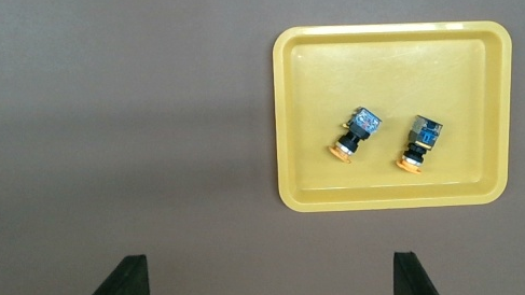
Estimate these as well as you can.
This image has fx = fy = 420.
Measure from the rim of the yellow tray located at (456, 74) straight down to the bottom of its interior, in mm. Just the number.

24

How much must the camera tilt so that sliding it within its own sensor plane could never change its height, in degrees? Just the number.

14

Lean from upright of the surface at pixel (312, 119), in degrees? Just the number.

89

